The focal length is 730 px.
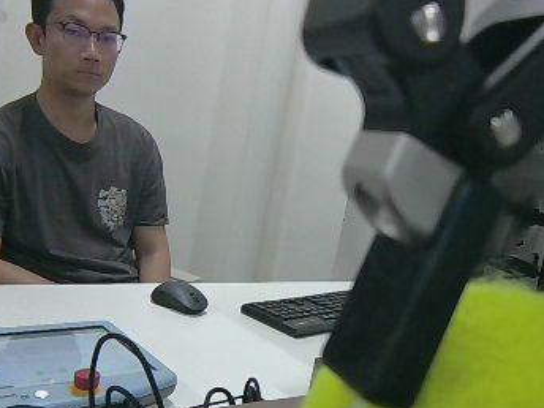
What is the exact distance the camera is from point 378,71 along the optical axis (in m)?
0.106

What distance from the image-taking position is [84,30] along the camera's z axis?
1.526 metres

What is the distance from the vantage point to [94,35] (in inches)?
60.58

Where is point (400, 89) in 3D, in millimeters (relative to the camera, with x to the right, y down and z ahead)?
(18, -16, 105)

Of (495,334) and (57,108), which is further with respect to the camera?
(57,108)

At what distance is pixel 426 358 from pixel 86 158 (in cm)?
160.9

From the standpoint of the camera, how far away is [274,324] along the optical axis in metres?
1.281

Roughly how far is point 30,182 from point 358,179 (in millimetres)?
1552

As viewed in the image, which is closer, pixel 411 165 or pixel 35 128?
pixel 411 165

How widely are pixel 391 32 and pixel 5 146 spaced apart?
1.553 metres

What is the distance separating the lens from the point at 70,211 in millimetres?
1636

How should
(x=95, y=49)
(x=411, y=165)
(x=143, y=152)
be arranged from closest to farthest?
(x=411, y=165)
(x=95, y=49)
(x=143, y=152)

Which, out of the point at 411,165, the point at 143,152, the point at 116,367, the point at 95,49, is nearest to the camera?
the point at 411,165

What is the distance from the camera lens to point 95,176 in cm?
167.1

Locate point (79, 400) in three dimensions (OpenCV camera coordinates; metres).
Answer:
(-0.213, 0.220, 0.831)

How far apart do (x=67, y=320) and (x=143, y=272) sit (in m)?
0.625

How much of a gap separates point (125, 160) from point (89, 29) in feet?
1.048

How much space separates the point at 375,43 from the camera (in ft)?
0.330

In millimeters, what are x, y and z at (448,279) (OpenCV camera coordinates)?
(27, 11, 109)

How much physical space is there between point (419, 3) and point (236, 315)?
1.232 metres

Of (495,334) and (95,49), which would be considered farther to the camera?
(95,49)

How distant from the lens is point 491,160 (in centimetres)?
10.8

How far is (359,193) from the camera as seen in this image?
0.382 feet
